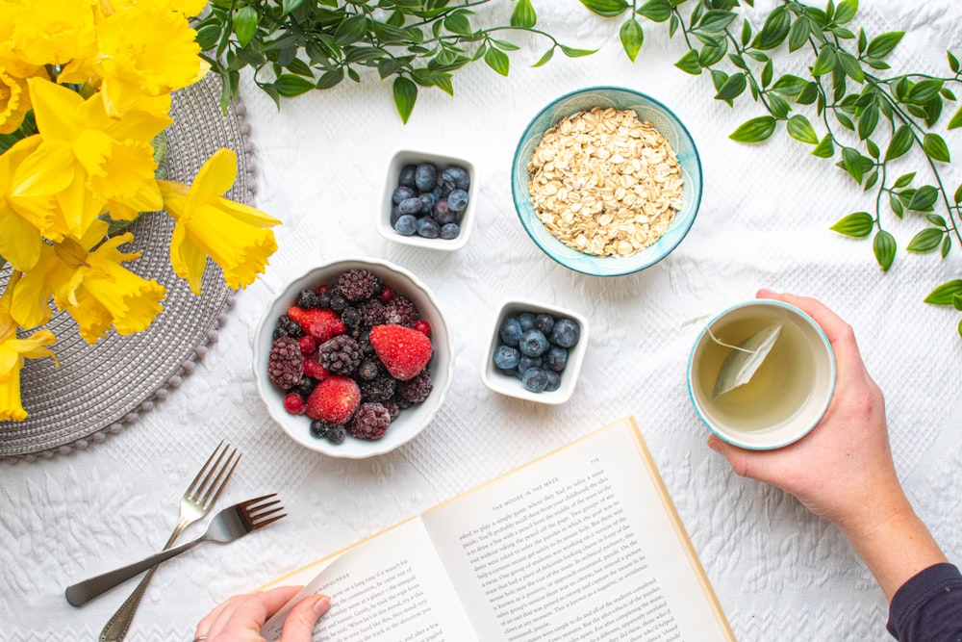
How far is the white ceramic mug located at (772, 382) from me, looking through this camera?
79 cm
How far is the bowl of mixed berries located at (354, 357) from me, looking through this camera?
76 cm
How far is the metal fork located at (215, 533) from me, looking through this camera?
80 cm
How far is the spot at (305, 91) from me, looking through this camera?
80 cm
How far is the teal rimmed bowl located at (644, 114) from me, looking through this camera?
80 cm
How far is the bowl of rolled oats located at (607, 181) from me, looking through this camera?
79 cm
